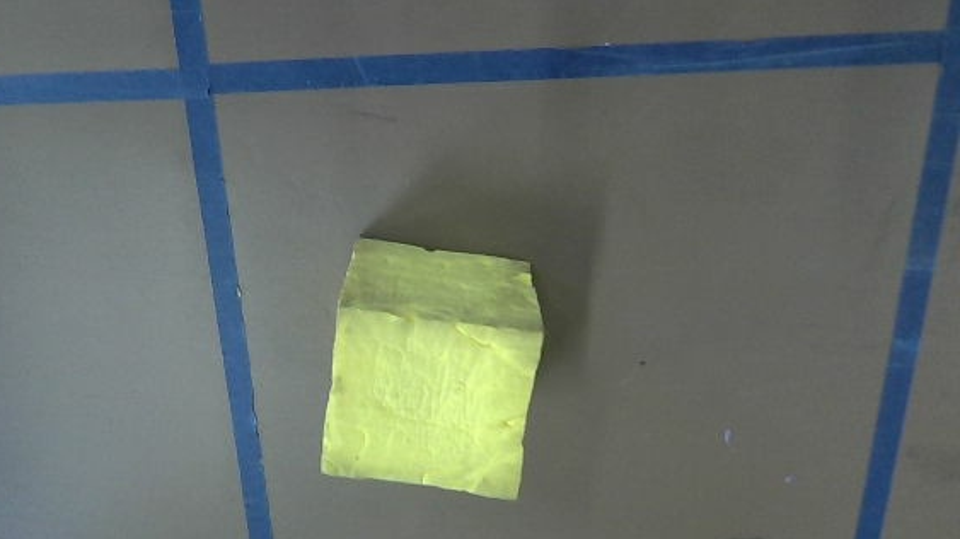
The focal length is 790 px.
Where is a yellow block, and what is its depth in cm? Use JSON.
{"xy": [435, 391], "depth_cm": 23.4}
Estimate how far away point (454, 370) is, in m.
0.230
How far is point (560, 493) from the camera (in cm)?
31.3
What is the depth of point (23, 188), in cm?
28.0
